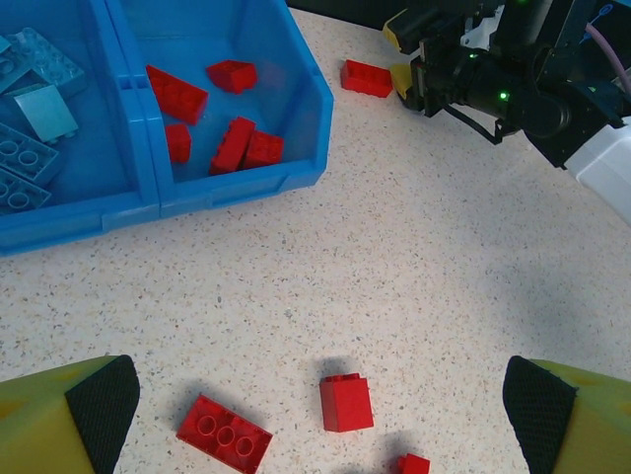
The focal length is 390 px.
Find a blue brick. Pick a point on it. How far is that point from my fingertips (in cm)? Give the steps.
Where the fingertips would meet: at (320, 377), depth ≈ 9.3 cm
Blue brick: at (40, 103), depth ≈ 31.3 cm
Forward = object depth − fingertip depth = 31.3 − 9.3 = 22.0 cm
Right of the fingertips ≈ -22.7 cm
Down from the fingertips ≈ -14.4 cm
Straight-line distance = √(forward² + right² + down²) = √(22.0² + (-22.7)² + (-14.4)²) = 34.7 cm
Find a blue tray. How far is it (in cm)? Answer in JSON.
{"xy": [180, 39], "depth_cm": 42.7}
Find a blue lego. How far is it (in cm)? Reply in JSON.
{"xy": [32, 160], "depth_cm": 31.1}
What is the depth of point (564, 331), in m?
0.47
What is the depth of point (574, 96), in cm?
32.9
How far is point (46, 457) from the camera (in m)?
0.06
